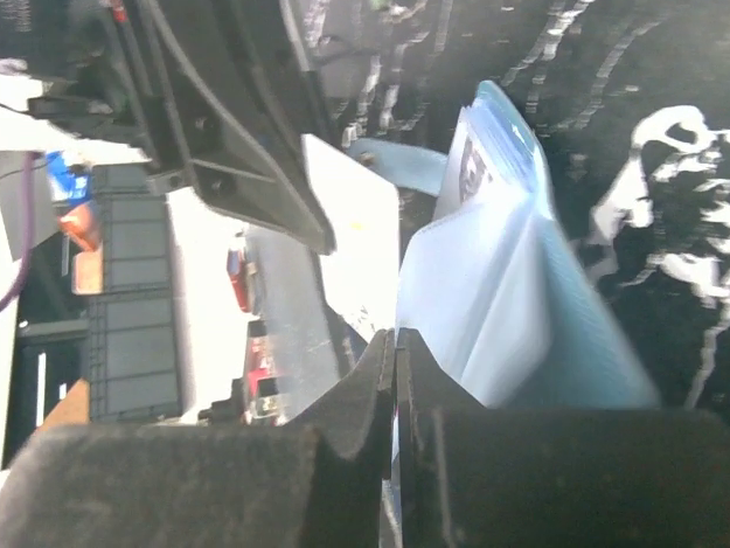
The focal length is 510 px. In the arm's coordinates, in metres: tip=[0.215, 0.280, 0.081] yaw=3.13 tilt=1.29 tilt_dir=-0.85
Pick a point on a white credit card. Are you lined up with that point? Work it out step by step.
White credit card: pixel (356, 196)
Spot straight below the gripper: (516, 326)
Error right in the image: about -0.031 m
Error up in the image: about 0.043 m
Image right, in the arm's axes = (cos(yaw), sin(yaw)) = (cos(3.13), sin(3.13)) = (-1.000, 0.012)
Image up, in the arm's axes = (-sin(yaw), cos(yaw)) = (-0.012, -1.000)
Move = error right * image right + error up * image up = -0.031 * (-1.000, 0.012) + 0.043 * (-0.012, -1.000) = (0.030, -0.043) m
New position = tip + move = (0.215, 0.280) + (0.030, -0.043) = (0.245, 0.237) m
Length of the move = sqrt(0.030^2 + (-0.043)^2) = 0.052 m
Lined up (within 0.02 m)? 0.052 >= 0.02, so no
